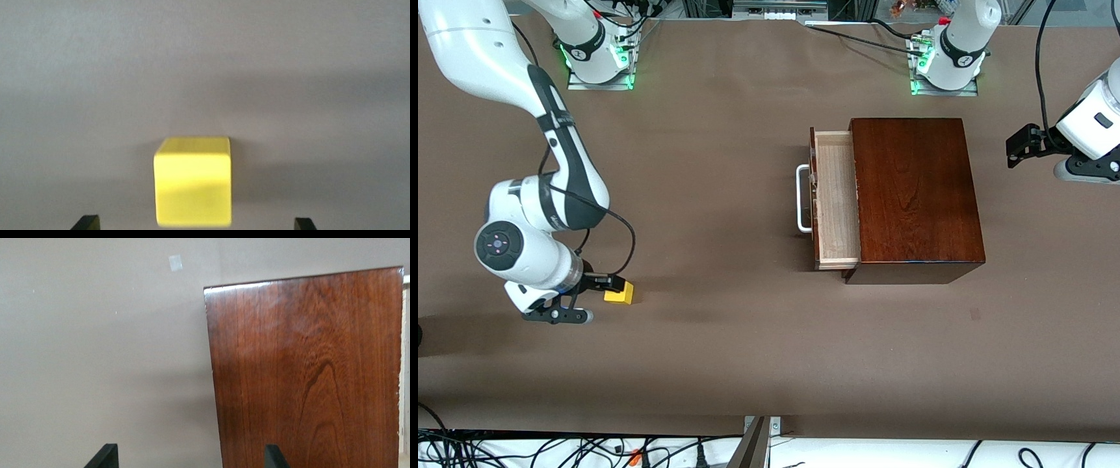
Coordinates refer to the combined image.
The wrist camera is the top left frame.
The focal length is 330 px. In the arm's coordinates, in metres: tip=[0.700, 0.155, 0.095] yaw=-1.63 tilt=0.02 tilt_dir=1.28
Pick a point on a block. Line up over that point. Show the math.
Block: pixel (192, 181)
Spot straight below the gripper: (206, 189)
Gap right in the picture ≈ -0.009 m
Gap up in the picture ≈ 0.005 m
Picture right, in the arm's axes = (cos(yaw), sin(yaw)) = (cos(-1.63), sin(-1.63)) = (-0.059, -0.998)
Picture up, in the arm's axes = (-sin(yaw), cos(yaw)) = (0.998, -0.059)
Move = gap right × picture right + gap up × picture up = -0.009 × (-0.059, -0.998) + 0.005 × (0.998, -0.059) = (0.006, 0.009) m
Goal = tip + move = (0.700, 0.155) + (0.006, 0.009) = (0.706, 0.164) m
Distance to move = √(0.006² + 0.009²) = 0.011 m
Lined up before the move (within 0.02 m)? 0.011 < 0.02, so yes
